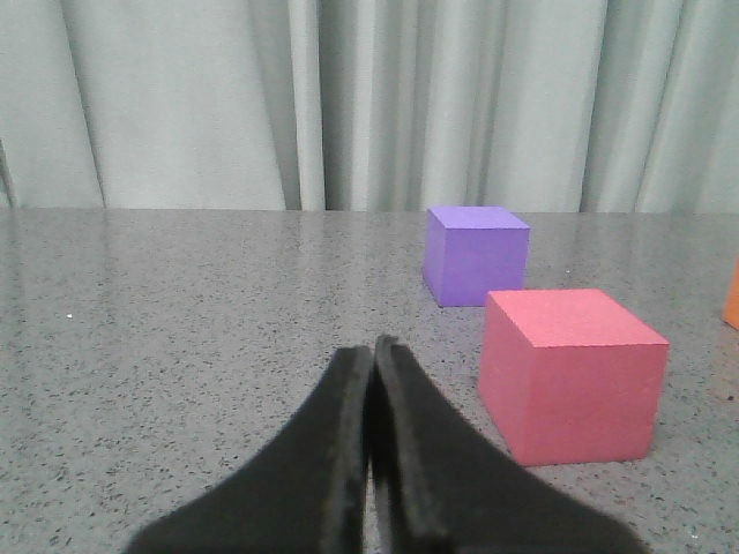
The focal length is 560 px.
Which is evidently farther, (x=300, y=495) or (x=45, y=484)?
(x=45, y=484)

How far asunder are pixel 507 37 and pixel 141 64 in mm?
397

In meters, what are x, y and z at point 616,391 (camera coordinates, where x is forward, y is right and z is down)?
(0.242, 0.104, 0.060)

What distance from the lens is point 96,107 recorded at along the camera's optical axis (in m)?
0.602

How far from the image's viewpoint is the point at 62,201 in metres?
0.622

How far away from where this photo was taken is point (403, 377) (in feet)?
0.334

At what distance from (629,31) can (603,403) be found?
533 mm

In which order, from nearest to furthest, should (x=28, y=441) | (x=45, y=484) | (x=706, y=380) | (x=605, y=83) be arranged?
1. (x=45, y=484)
2. (x=28, y=441)
3. (x=706, y=380)
4. (x=605, y=83)

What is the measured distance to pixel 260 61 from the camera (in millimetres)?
603

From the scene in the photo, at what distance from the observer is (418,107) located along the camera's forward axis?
2.135ft

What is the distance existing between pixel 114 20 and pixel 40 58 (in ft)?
0.269

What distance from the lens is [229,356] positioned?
1.086 feet

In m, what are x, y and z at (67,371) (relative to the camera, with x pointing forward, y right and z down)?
(0.311, -0.165, 0.065)

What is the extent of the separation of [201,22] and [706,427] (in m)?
0.554

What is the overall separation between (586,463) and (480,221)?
0.195 m

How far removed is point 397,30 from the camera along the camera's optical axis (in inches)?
24.23

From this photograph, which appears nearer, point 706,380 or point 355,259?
point 706,380

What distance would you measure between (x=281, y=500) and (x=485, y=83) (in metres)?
0.641

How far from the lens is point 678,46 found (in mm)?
635

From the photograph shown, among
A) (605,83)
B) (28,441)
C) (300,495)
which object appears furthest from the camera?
(605,83)

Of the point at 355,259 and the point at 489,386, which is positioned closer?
the point at 489,386

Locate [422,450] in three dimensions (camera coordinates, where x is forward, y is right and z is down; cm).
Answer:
(7.6, 0.7, 2.7)

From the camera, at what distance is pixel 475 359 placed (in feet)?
1.103
